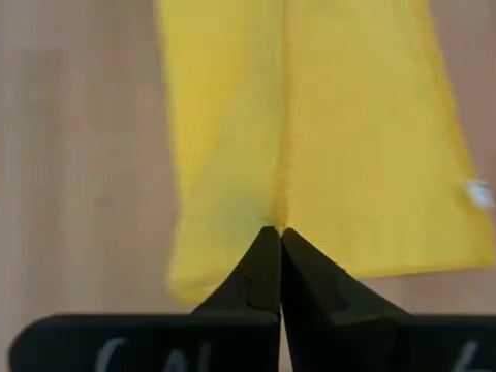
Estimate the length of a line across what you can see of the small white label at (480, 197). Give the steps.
Actual span ≈ 2.3 cm
Edge pixels: (474, 180), (485, 208)
Span in pixels = √((485 - 474)² + (208 - 180)²) = 30 px
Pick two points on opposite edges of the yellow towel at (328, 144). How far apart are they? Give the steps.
Actual span ≈ 23.0 cm
Edge pixels: (174, 151), (462, 139)
Span in pixels = √((462 - 174)² + (151 - 139)²) = 288 px
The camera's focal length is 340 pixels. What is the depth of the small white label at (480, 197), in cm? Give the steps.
Depth = focal length · actual span / span in pixels = 340 · 2.3 / 30 = 26.1 cm
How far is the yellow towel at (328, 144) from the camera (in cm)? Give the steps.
Depth = focal length · actual span / span in pixels = 340 · 23.0 / 288 = 27.2 cm
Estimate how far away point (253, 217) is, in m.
0.242
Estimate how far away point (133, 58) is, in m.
0.264
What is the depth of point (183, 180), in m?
0.245
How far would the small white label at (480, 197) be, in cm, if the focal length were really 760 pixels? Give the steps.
Depth = focal length · actual span / span in pixels = 760 · 2.3 / 30 = 58.3 cm
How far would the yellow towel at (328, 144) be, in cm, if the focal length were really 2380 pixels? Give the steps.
Depth = focal length · actual span / span in pixels = 2380 · 23.0 / 288 = 190.1 cm
